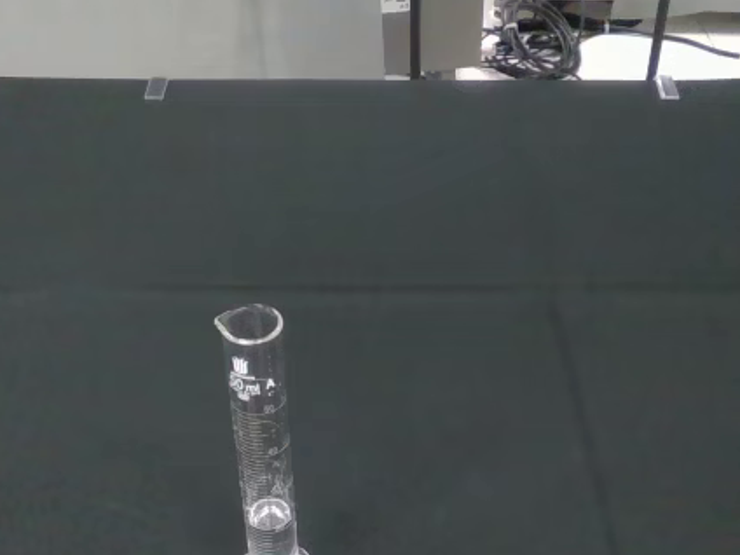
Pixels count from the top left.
Operator: Find the depth of the spot at <562, 91>.
Robot: 104.5 cm
Operator: Along the camera's optical axis, how much farther is the spot at <320, 137> than the spot at <222, 419>?
Robot: 28.5 cm
Operator: The spot at <241, 25> — depth?
Robot: 188.4 cm
Operator: What's the range from the camera to the spot at <587, 112>?
Robot: 101.5 cm
Operator: From the spot at <222, 419>, how far is the spot at <241, 25>?
Robot: 131.1 cm
Operator: From the camera, how far is the spot at <4, 315>?
Robot: 77.5 cm
Operator: What's the as-the-crow-flies distance from the spot at <4, 315> to the spot at <320, 137>?
Robot: 33.4 cm
